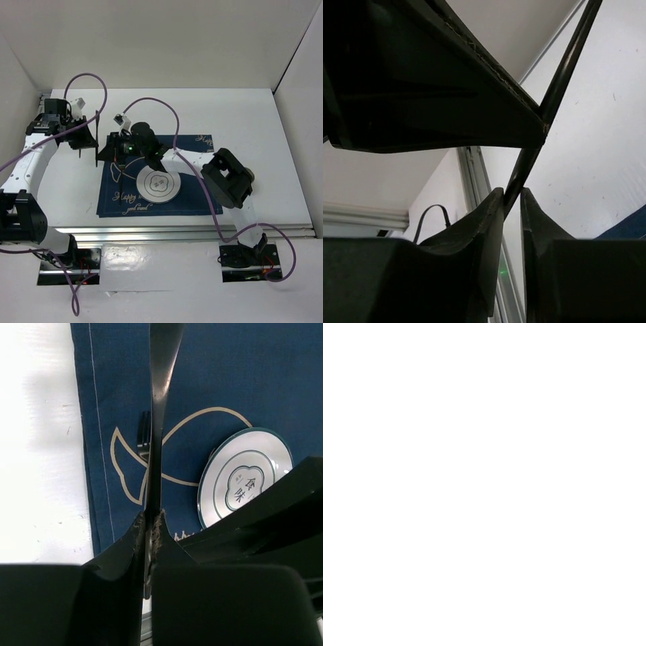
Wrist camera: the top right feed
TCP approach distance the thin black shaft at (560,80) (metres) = 0.012
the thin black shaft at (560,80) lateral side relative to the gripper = right
